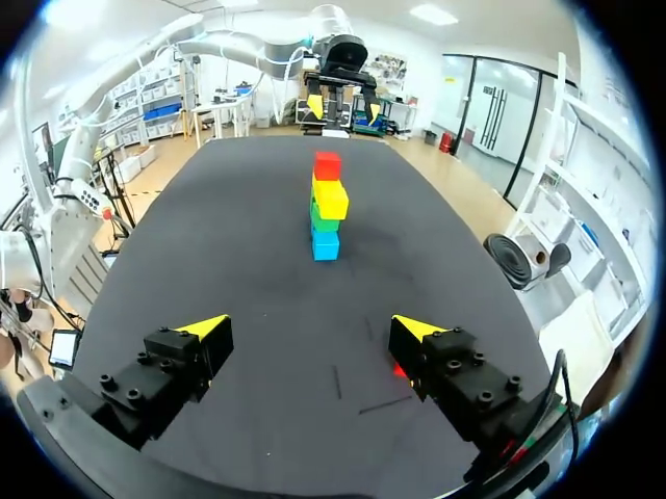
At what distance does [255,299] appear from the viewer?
242 millimetres

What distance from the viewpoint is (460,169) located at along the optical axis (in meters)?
3.049

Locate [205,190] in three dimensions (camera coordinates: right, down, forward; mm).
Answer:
(-238, -108, 413)

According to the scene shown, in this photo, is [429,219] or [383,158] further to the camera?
[383,158]

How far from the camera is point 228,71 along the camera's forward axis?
2.934 metres

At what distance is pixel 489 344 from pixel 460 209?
230.7 cm

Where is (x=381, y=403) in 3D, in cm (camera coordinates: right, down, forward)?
(6.0, 15.5, 16.2)

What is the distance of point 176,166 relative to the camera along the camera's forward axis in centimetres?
223.1

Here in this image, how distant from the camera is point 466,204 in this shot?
2.148m

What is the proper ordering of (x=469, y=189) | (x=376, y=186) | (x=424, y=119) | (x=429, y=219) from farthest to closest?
(x=424, y=119) > (x=469, y=189) > (x=376, y=186) > (x=429, y=219)

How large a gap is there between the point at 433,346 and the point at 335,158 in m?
0.253

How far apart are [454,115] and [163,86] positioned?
588.8cm

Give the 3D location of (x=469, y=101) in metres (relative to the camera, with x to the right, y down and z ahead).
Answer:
(2.965, -2.755, 2.866)

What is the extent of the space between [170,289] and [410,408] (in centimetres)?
30.9

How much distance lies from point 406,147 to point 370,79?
3753mm

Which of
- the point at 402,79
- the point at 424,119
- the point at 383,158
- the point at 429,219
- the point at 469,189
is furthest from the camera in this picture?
the point at 424,119

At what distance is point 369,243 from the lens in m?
0.331

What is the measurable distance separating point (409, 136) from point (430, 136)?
1.556 ft

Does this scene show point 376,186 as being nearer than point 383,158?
Yes

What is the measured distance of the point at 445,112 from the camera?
366.3cm

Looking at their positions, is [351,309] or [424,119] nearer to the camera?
[351,309]

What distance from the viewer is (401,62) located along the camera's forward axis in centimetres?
320.7

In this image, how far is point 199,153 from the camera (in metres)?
0.577
